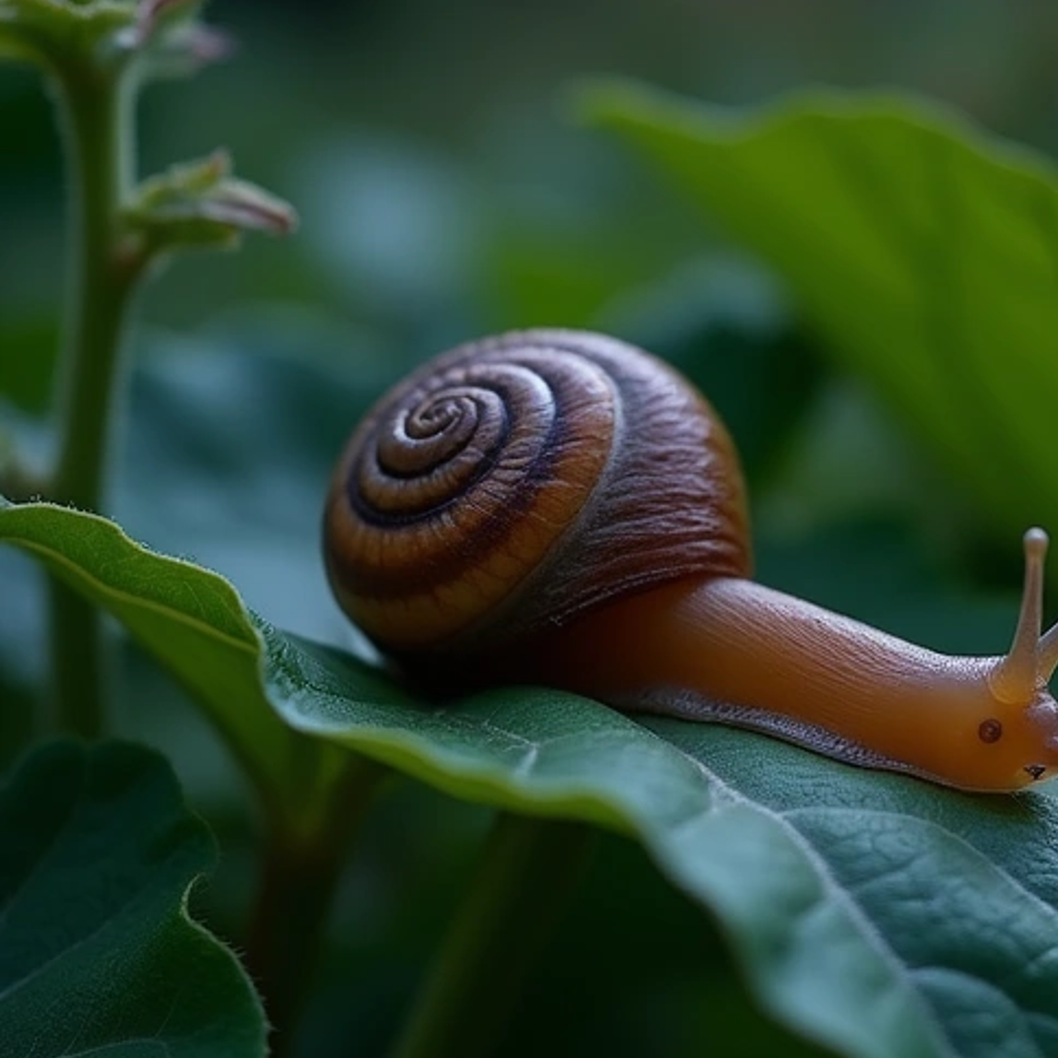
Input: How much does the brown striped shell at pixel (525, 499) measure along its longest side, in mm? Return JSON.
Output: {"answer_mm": 30}
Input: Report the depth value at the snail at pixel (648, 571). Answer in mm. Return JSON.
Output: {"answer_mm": 212}
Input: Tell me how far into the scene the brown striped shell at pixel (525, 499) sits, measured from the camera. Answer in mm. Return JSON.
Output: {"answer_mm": 208}
